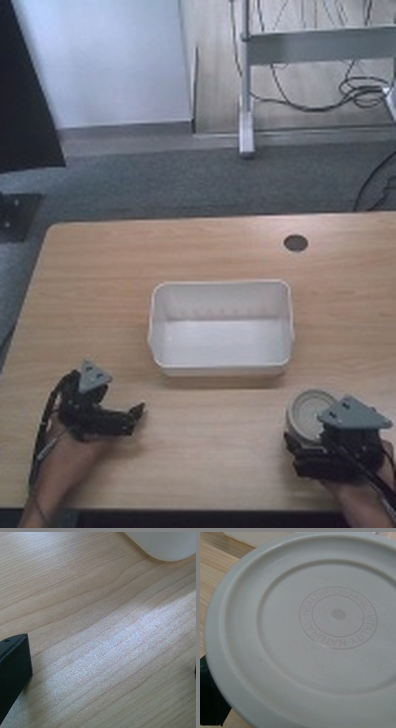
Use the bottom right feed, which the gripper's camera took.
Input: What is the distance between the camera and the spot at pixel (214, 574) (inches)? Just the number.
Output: 8.8
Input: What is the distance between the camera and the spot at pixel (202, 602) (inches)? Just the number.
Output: 7.7
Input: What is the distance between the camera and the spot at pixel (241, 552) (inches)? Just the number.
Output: 9.6
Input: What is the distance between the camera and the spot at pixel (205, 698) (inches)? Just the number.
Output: 2.6
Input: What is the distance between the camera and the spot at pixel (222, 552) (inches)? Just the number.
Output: 9.7
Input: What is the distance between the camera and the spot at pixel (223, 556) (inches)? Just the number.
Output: 9.5
